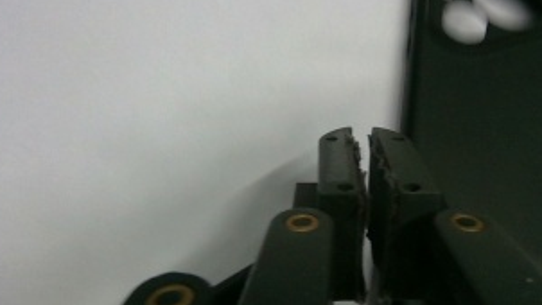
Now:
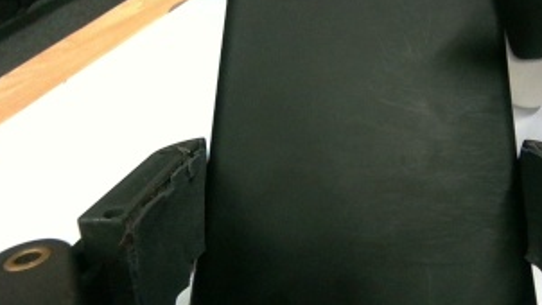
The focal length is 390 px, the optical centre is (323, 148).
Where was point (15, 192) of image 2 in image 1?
out of view
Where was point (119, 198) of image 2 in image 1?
on the gripper
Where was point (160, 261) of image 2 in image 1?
on the gripper
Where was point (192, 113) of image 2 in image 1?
out of view
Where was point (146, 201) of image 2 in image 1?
on the gripper
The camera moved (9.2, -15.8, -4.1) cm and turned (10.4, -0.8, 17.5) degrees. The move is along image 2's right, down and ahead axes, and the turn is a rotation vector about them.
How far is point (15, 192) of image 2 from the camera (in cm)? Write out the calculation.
In image 1: out of view, so can't triangulate
Depth by eye: about 27.9 cm
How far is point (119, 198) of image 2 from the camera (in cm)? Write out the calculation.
In image 1: it moves with the camera, so can't triangulate
Depth by eye: about 6.8 cm
